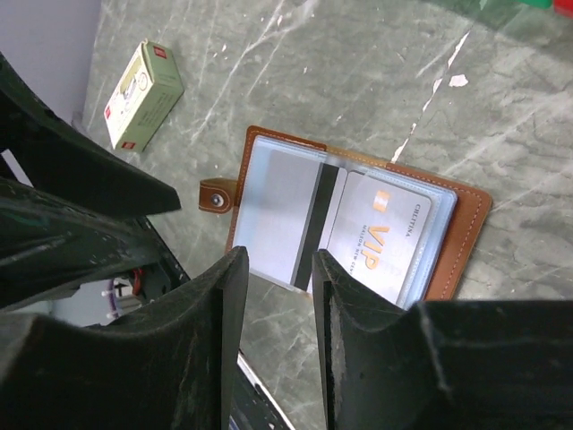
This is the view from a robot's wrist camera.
<question>I'd like the distance from the camera to pixel (448, 217).</question>
<answer>6.9 inches</answer>
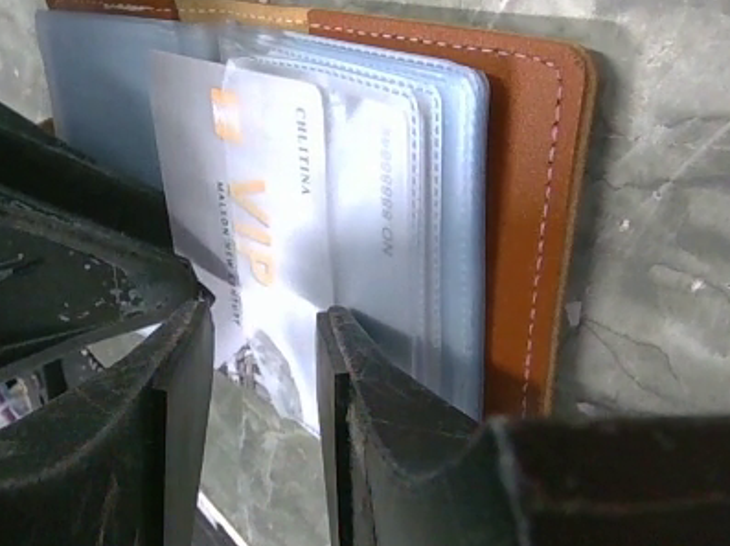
<question>I'd like the distance from the camera to pixel (648, 252).</question>
<answer>4.3 inches</answer>
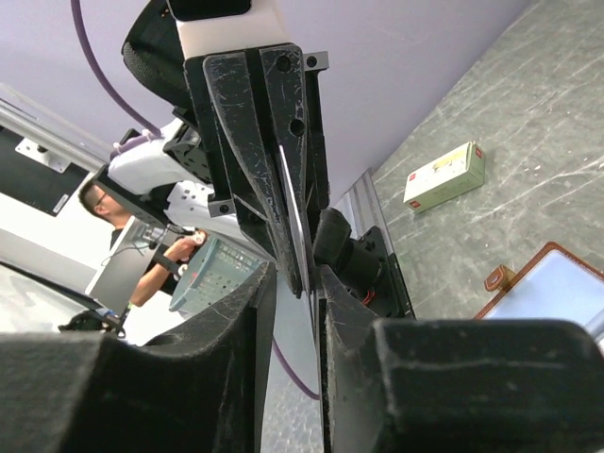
<question>I'd like the distance from the camera to pixel (68, 407).</question>
<answer>1.2 inches</answer>
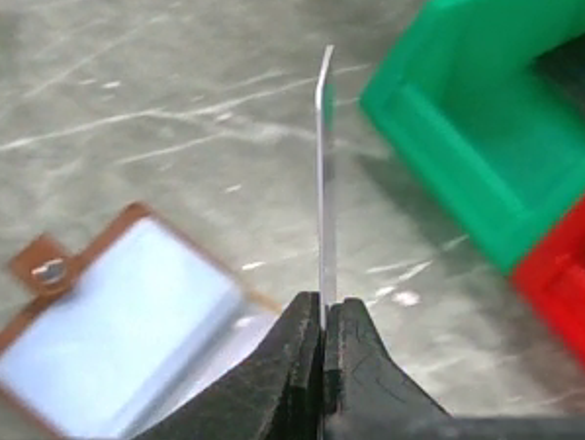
<question>I'd like the distance from the camera to pixel (298, 55).</question>
<answer>17.7 inches</answer>
